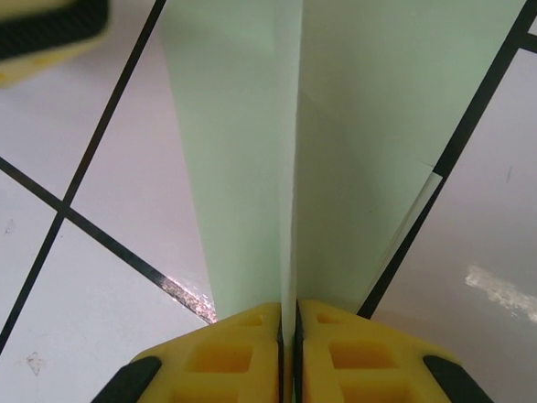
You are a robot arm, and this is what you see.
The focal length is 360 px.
**Question:** The thin pale mint-green paper square at <384, 92>: how far above or below the gripper axis, as the wrist camera sees it?
a. down 5 cm
b. up 5 cm
**Answer:** b

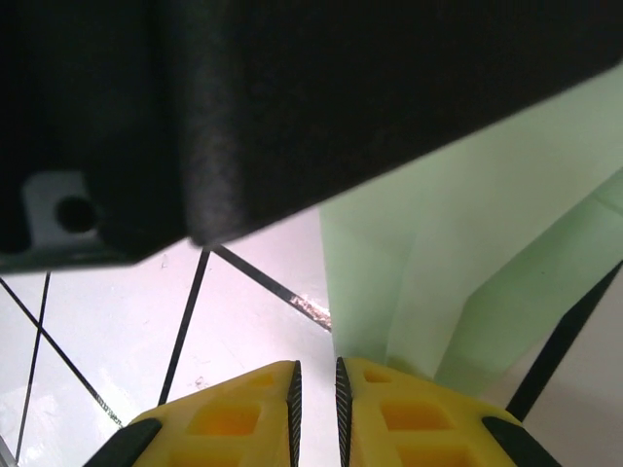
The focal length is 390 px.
**Question:** The paper at <438, 282>: how far above or below the gripper axis, as the wrist camera sees it?
a. down 2 cm
b. up 2 cm
**Answer:** b

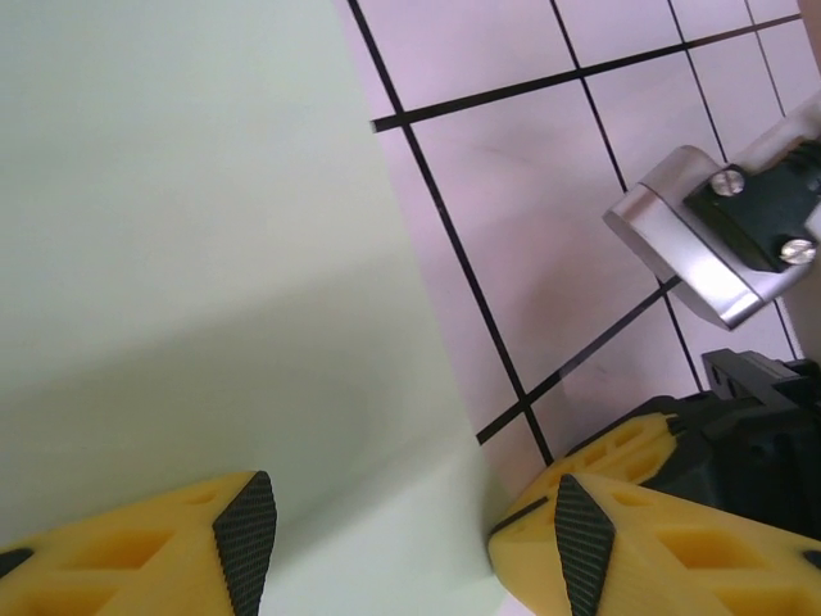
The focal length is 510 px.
**Question:** The paper at <193, 257>: how far above or below the gripper axis, as the wrist camera sees it?
a. down 3 cm
b. up 3 cm
**Answer:** b

